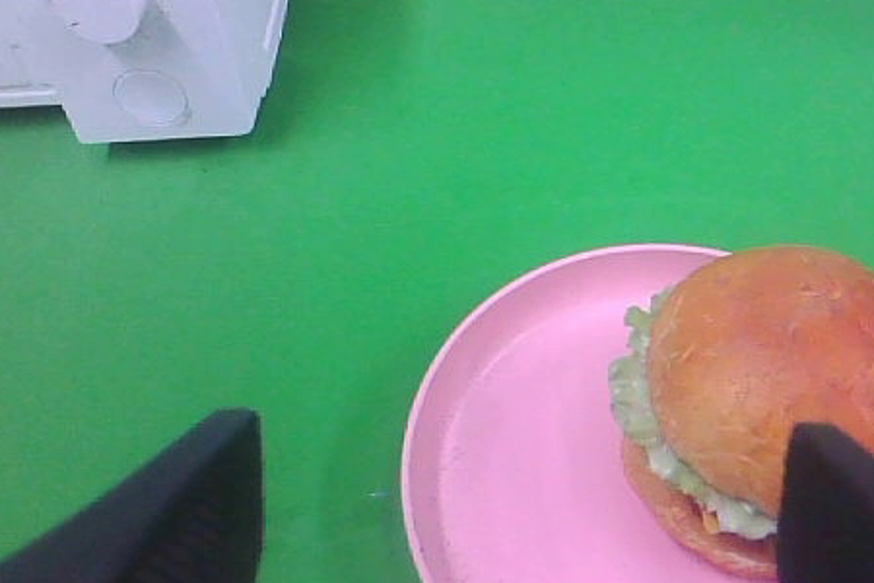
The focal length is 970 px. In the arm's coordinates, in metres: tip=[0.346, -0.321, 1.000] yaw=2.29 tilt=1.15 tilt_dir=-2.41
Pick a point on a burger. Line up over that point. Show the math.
Burger: at (789, 393)
Spot straight below the gripper: below the image
Error right in the image: about 0.081 m
Error up in the image: about 0.118 m
Image right, in the arm's axes = (cos(yaw), sin(yaw)) = (cos(2.29), sin(2.29)) = (-0.659, 0.752)
Image up, in the arm's axes = (-sin(yaw), cos(yaw)) = (-0.752, -0.659)
Move = error right * image right + error up * image up = 0.081 * (-0.659, 0.752) + 0.118 * (-0.752, -0.659) = (-0.142, -0.017) m
New position = tip + move = (0.346, -0.321) + (-0.142, -0.017) = (0.204, -0.338) m
Length of the move = sqrt((-0.142)^2 + (-0.017)^2) = 0.143 m
Already lined up (within 0.02 m)? 0.143 >= 0.02, so no
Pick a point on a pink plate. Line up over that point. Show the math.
Pink plate: at (531, 558)
Spot straight below the gripper: below the image
Error right in the image: about -0.004 m
Error up in the image: about 0.110 m
Image right, in the arm's axes = (cos(yaw), sin(yaw)) = (cos(2.29), sin(2.29)) = (-0.659, 0.752)
Image up, in the arm's axes = (-sin(yaw), cos(yaw)) = (-0.752, -0.659)
Move = error right * image right + error up * image up = -0.004 * (-0.659, 0.752) + 0.110 * (-0.752, -0.659) = (-0.080, -0.075) m
New position = tip + move = (0.346, -0.321) + (-0.080, -0.075) = (0.266, -0.396) m
Length of the move = sqrt((-0.080)^2 + (-0.075)^2) = 0.110 m
Already lined up (within 0.02 m)? 0.110 >= 0.02, so no
